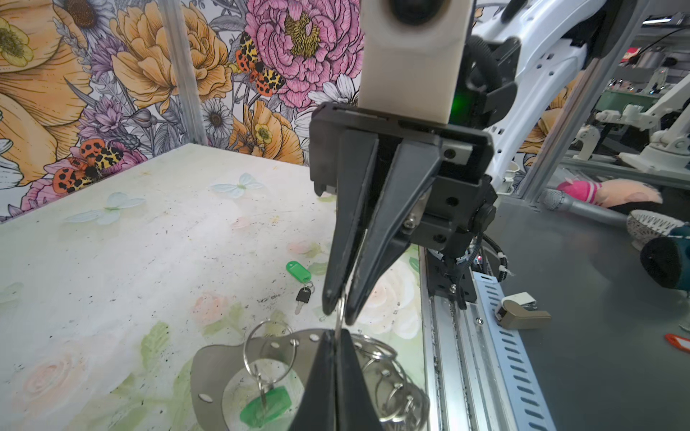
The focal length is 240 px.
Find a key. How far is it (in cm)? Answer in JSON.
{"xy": [305, 292], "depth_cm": 35.6}
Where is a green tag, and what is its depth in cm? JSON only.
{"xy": [298, 271], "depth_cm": 38.8}
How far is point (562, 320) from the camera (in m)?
0.357
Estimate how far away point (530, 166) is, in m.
0.629
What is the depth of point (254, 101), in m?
0.749
